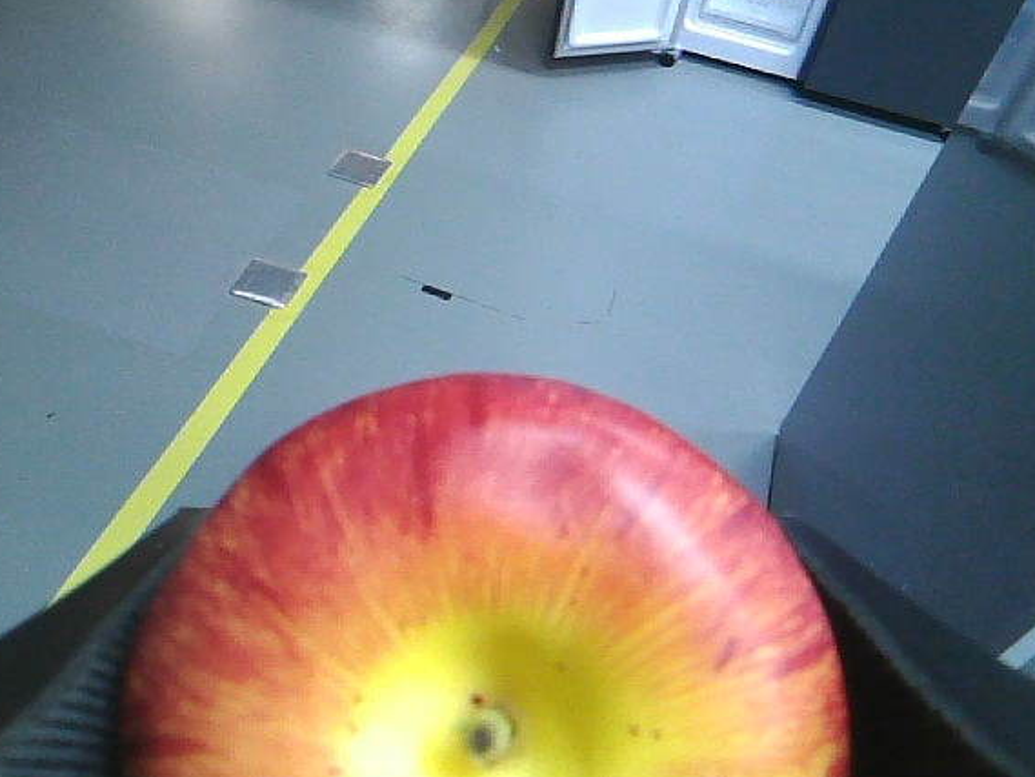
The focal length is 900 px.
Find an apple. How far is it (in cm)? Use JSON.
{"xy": [488, 583], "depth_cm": 8.7}
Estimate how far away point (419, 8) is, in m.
2.69
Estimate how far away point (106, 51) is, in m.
2.34
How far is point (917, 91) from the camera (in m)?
2.46
